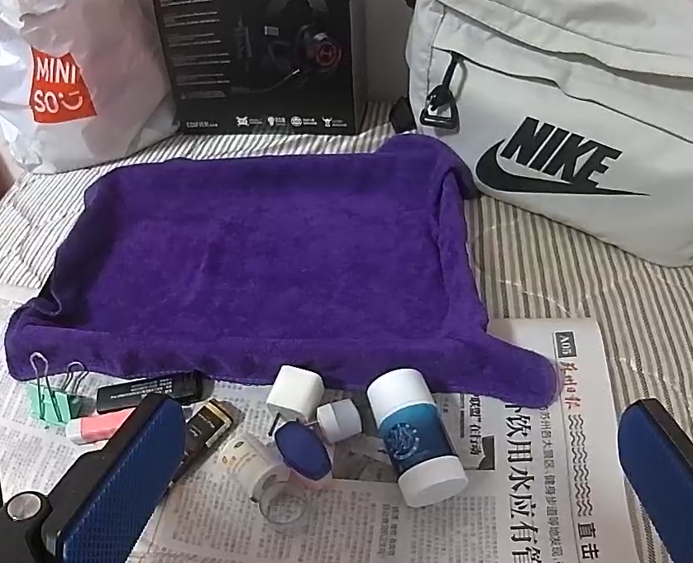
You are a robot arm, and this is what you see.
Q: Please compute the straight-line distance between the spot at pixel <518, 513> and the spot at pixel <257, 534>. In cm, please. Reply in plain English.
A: Estimated: 14.8cm.
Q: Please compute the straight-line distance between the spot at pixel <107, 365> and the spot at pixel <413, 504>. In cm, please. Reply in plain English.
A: Estimated: 23.1cm.
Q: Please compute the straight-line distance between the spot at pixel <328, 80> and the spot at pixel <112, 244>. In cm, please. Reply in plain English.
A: Estimated: 26.8cm.
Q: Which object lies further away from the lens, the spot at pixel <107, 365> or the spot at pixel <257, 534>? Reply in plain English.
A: The spot at pixel <107, 365> lies farther out.
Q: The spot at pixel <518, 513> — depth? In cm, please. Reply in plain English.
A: Approximately 25.5cm.
